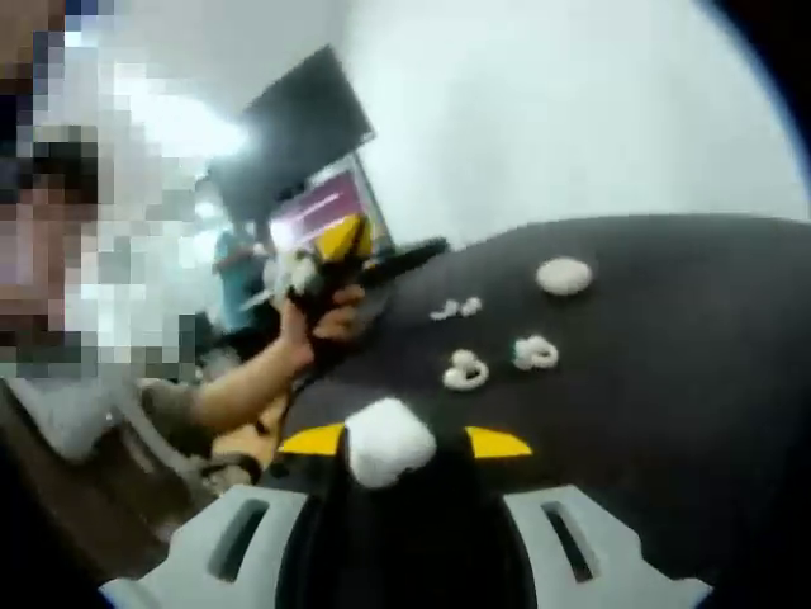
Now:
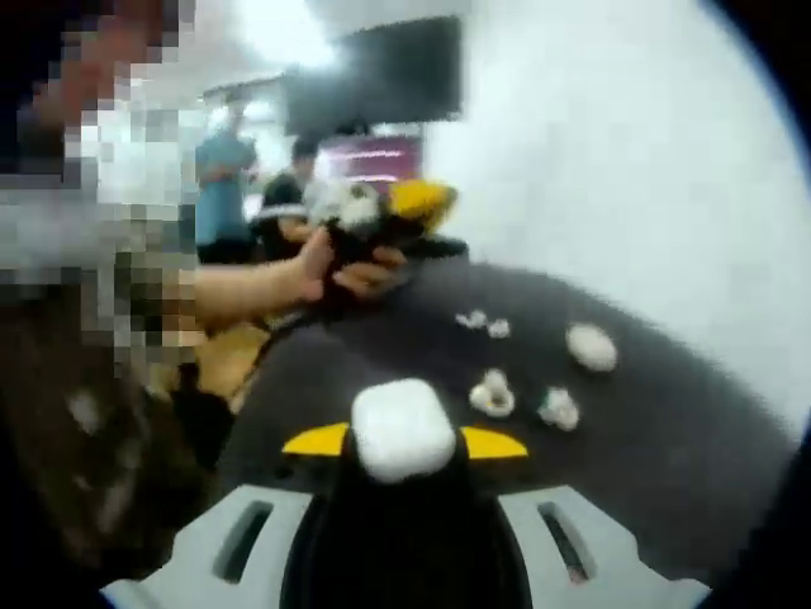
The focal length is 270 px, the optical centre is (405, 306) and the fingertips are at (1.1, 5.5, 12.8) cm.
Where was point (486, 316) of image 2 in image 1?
[456, 301]
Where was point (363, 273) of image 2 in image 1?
[336, 320]
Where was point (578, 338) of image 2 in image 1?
[548, 272]
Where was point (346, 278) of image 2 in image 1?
[324, 330]
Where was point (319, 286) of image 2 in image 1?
[309, 347]
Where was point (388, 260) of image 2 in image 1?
[349, 299]
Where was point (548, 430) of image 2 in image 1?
[525, 377]
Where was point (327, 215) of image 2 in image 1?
[284, 287]
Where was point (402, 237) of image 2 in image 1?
[350, 275]
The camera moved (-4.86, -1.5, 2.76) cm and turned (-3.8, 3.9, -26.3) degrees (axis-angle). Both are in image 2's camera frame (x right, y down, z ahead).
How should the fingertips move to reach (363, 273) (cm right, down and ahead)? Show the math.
Match in image 1: (336, 320)
Lens distortion: small
With the camera's turn undone = (336, 320) rotated by (3.8, -3.9, 26.3) degrees = (322, 266)
Parallax in x = 322 - 363 = -41 px
Pixels from centre = 322 - 405 = -83 px
Depth = (focal length * move right - pixels from centre * move ahead) / parallax = (270 * (-4.86) - (-83) * 2.76) / (-41) = (-1312.2 - (-229.08)) / (-41) = -1083.12 / (-41) = 26.4 cm
Right of the camera = (x - centre x) * depth / focal length = (363 - 405) * 26.4 / 270 = -4.1 cm
Down from the camera = (y - centre y) * depth / focal length = (273 - 306) * 26.4 / 270 = -3.2 cm
From the fingertips = (right, down, depth) - fingertips = (-4.1, -3.2, 26.4) - (1.1, 5.5, 12.8) = (-5.2, -8.7, 13.6) cm
Between the fingers? no
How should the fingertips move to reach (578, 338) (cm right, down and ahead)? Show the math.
Match in image 1: (548, 272)
Lens distortion: too large to triangulate
Depth: about 22.8 cm
Right of the camera: about 17.3 cm
Down from the camera: about 3.2 cm
From the fingertips = (right, down, depth) - fingertips = (17.3, 3.2, 22.8) - (1.1, 5.5, 12.8) = (16.2, -2.3, 10.0) cm
Between the fingers? no
